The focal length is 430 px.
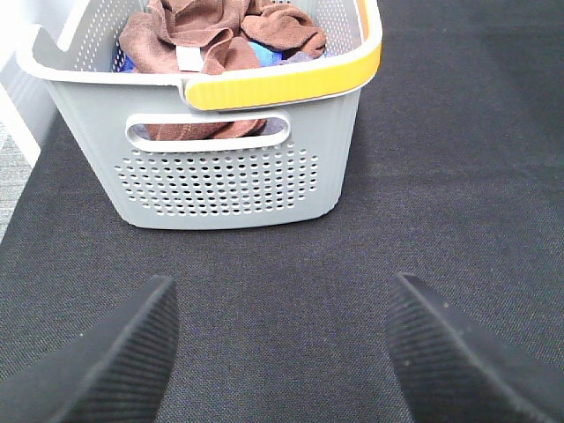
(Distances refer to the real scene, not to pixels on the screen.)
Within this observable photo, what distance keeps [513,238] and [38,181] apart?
0.49 m

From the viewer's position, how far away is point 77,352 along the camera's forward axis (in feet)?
0.26

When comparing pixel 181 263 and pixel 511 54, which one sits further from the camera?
pixel 511 54

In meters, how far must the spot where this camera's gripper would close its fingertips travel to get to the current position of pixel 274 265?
0.29

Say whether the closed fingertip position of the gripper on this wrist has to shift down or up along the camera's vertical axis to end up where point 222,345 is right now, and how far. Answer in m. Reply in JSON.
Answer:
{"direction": "down", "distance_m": 0.093}

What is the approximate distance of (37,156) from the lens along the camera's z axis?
0.56 meters

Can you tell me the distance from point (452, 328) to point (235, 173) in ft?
0.92

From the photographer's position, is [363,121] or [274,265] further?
[363,121]

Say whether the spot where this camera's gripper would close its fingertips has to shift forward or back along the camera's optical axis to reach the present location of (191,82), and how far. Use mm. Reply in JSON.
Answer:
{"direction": "forward", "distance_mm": 148}

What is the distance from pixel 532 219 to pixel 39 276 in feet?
1.55

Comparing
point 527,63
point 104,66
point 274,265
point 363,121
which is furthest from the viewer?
point 527,63

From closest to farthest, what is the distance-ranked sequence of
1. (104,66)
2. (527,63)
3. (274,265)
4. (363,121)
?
(274,265), (104,66), (363,121), (527,63)

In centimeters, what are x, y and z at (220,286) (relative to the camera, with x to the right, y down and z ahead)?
(-5.4, 8.5, 39.2)

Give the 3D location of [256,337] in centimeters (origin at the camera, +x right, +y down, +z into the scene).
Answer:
(-1.9, 12.1, 36.1)

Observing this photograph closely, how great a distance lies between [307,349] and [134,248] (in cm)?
19.1

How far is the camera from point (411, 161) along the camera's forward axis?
0.49 m

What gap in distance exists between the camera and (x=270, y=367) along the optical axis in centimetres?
34.6

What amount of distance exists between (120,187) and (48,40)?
126mm

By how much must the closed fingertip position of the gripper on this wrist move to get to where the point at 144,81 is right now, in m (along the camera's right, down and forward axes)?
(-0.086, -0.101, 0.155)

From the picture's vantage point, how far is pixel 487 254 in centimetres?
40.8

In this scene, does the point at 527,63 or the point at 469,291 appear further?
the point at 527,63

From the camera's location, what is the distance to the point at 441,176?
471 millimetres

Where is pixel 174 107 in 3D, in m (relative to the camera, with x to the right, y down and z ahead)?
(-0.071, -0.057, 0.293)

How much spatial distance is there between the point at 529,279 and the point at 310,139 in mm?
238

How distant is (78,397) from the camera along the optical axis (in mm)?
65

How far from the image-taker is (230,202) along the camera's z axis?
1.272 ft

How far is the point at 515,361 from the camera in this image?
77mm
